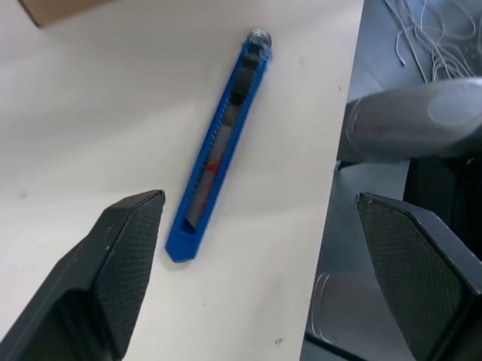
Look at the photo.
the cutter how wide
Answer in centimeters. -> 1.6 cm or so.
Depth of the cutter from the viewer? Answer in centimeters. -> Approximately 14.7 cm.
